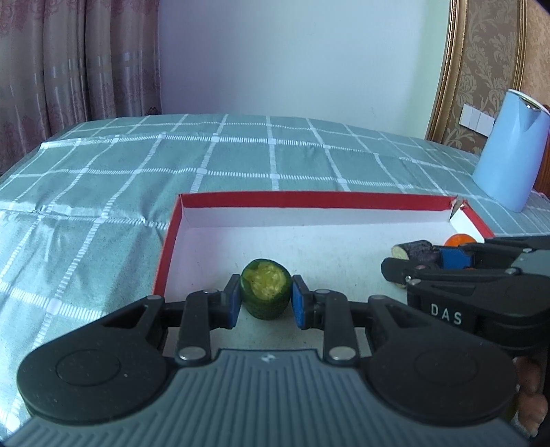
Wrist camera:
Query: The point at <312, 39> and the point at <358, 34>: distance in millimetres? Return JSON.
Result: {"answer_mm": 183}
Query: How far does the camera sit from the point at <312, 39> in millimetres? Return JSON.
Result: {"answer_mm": 820}
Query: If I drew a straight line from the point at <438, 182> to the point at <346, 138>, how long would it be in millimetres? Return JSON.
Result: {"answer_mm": 197}
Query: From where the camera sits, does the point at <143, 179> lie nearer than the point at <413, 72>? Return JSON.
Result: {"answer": true}
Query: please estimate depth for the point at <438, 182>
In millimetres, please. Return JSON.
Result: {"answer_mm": 365}
